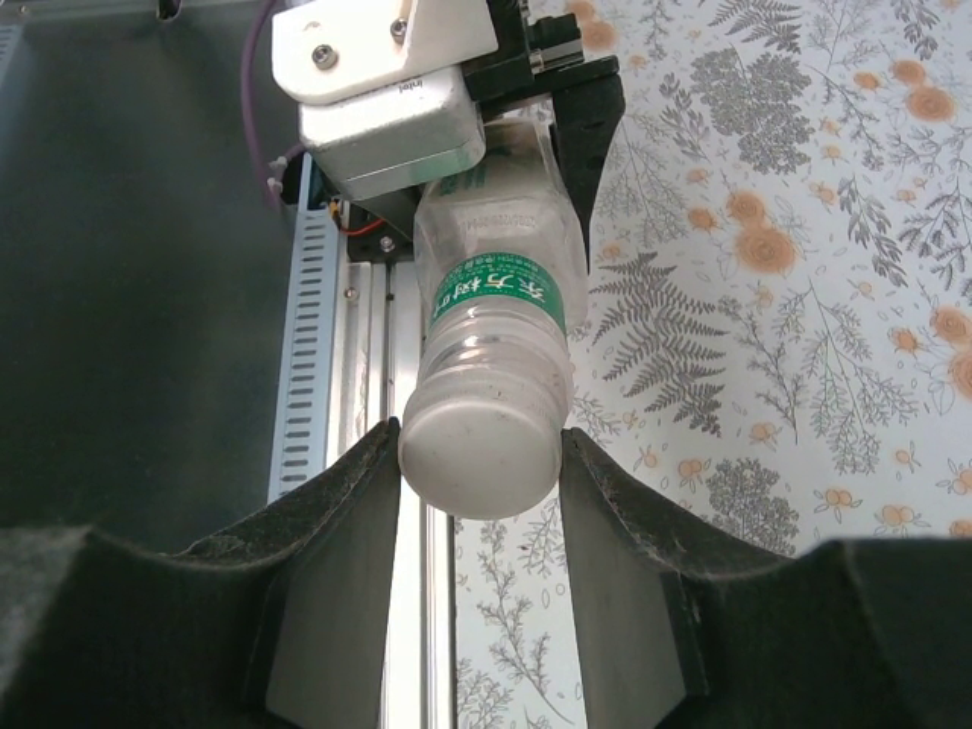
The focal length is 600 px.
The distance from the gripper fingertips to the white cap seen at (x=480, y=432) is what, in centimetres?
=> The Euclidean distance from the gripper fingertips to the white cap seen at (x=480, y=432) is 1.5 centimeters.
